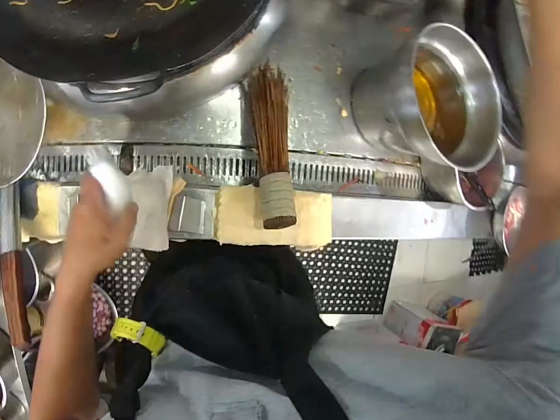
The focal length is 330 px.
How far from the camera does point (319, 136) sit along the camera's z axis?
2.054 feet

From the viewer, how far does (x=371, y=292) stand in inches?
59.86

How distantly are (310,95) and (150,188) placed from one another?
34.3 cm

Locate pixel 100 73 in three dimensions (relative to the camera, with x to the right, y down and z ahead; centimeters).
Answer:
(-20.4, -16.6, 32.6)

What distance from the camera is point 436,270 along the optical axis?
1665 millimetres

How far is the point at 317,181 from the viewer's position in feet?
2.10

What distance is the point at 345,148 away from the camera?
2.110 ft

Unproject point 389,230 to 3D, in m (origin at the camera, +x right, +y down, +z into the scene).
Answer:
(0.224, 0.039, 0.650)

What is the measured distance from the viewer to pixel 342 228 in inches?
23.49

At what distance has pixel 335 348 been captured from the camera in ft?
0.86

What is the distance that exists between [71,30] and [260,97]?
0.32m

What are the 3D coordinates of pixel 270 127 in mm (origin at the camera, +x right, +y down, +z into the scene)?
(-12, -131, 520)

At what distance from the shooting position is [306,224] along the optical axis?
555mm

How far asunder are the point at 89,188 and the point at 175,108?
0.25 meters

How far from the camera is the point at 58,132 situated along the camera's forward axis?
1.581 ft
